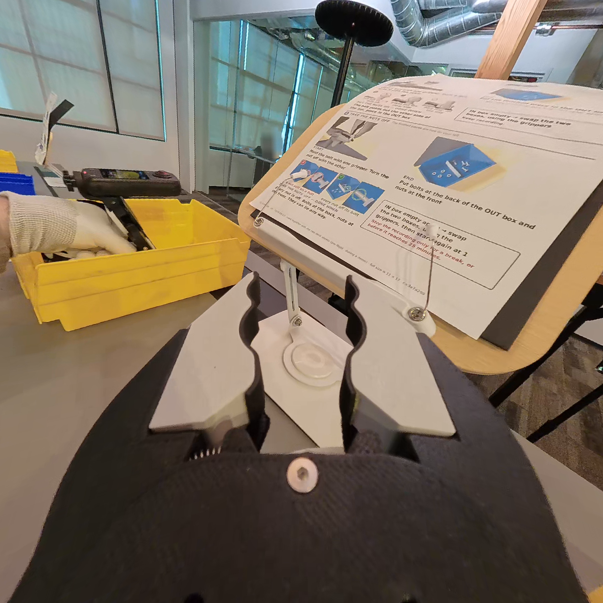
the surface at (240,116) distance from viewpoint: 4965 millimetres
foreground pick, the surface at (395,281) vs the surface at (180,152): the surface at (395,281)
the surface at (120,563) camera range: 39 millimetres
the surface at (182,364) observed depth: 78 millimetres
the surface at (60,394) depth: 255 millimetres
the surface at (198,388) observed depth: 71 millimetres
